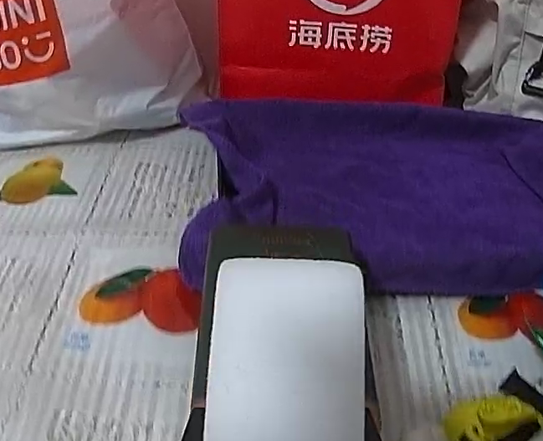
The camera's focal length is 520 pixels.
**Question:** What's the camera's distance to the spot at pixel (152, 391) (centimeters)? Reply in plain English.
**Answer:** The spot at pixel (152, 391) is at a depth of 26.5 cm.

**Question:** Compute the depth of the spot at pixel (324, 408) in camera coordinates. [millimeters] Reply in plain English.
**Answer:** Measured from the camera, the spot at pixel (324, 408) is 87 mm away.

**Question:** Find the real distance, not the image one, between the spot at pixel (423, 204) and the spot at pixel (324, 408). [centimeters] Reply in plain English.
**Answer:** The spot at pixel (324, 408) lies at a distance from the spot at pixel (423, 204) of about 34.2 cm.

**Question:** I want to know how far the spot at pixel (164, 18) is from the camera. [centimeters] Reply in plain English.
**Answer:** The spot at pixel (164, 18) lies at roughly 43.3 cm from the camera.

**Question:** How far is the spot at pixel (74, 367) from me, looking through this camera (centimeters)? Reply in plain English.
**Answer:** The distance from the camera to the spot at pixel (74, 367) is 27.3 cm.

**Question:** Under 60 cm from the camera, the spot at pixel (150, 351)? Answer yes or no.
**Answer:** Yes.

